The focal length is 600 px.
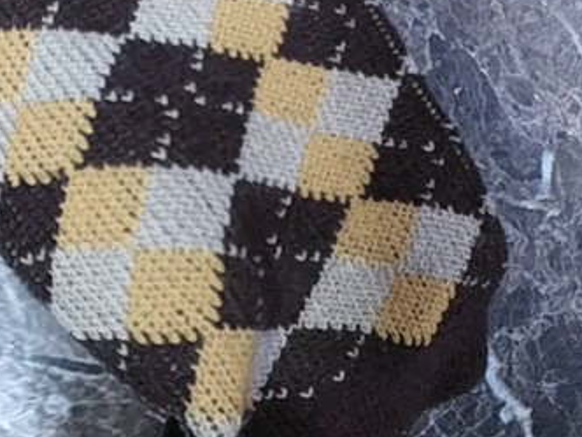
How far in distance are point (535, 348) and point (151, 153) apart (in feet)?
0.331

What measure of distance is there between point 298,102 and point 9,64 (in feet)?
0.175

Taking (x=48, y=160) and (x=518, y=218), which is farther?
(x=518, y=218)

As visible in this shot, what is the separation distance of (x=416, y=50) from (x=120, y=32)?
0.062 meters

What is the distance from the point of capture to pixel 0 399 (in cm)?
10.7

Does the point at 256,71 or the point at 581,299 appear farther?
the point at 581,299

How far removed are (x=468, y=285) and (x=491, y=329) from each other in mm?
23

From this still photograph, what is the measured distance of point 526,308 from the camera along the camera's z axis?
13.5cm

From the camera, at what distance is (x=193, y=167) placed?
4.00 inches

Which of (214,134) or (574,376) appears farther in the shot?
(574,376)

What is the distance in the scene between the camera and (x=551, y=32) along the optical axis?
0.437 ft

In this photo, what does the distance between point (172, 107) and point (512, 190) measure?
0.079 metres

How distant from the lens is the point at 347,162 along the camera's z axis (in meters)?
0.111

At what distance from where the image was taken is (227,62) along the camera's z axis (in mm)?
105

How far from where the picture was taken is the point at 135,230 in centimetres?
10.0

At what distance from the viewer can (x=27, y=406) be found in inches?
4.26

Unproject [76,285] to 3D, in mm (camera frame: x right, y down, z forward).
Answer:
(-37, 12, 100)

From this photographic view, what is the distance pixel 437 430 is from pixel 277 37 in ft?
0.305

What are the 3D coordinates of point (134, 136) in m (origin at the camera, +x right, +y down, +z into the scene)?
(-0.027, -0.014, 0.101)

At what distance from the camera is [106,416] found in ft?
0.368

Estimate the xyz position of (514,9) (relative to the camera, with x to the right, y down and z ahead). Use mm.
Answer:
(54, -48, 130)
